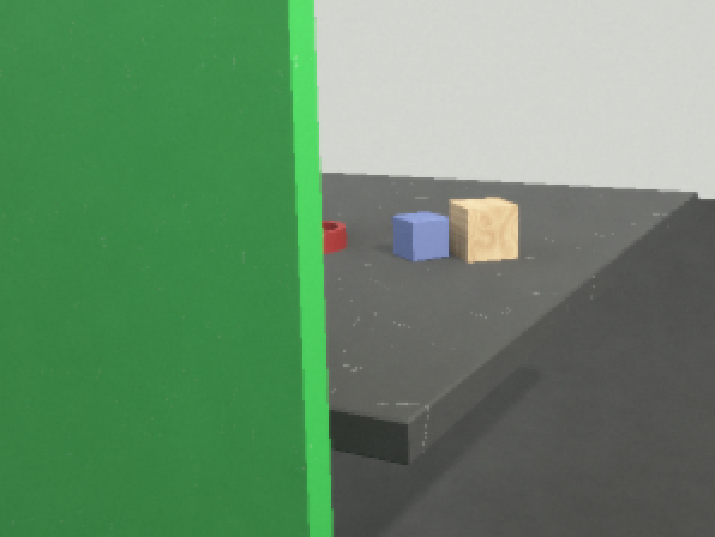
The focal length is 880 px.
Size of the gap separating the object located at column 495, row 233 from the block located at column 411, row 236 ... 11 millimeters
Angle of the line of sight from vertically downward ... 77 degrees
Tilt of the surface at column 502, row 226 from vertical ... 0 degrees
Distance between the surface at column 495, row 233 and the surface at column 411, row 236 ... 91 millimeters
